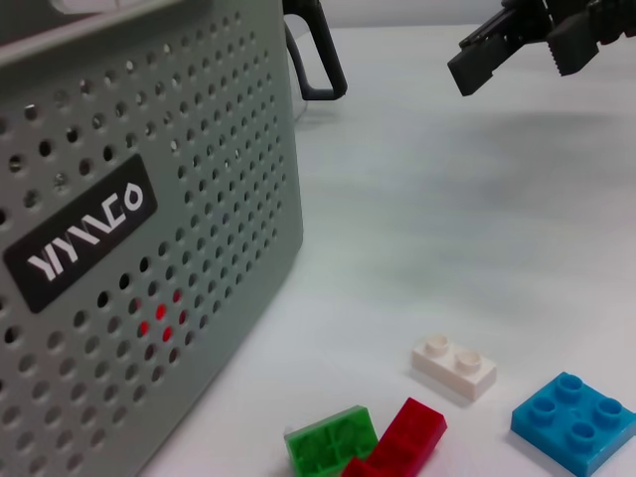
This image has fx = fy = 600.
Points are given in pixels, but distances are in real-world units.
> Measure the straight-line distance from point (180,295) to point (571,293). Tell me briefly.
Straight-line distance, point (180,295) to point (571,293): 186mm.
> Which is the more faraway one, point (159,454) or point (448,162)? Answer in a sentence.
Measured from the camera, the farther of point (159,454) and point (448,162) is point (448,162).
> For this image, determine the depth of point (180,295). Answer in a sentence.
The distance between the lens and point (180,295) is 229mm.
